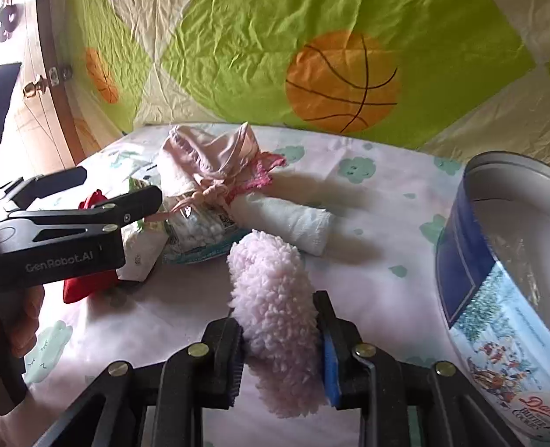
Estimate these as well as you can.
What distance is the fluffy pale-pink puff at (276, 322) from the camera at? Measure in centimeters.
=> 8.8 centimeters.
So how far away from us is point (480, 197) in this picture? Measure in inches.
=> 8.7 inches.
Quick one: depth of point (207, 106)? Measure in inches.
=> 16.3 inches.
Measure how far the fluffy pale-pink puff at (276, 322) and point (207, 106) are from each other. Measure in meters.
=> 0.416 meters.
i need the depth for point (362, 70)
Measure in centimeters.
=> 26.8 centimeters.
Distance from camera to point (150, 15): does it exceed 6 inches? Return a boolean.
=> True
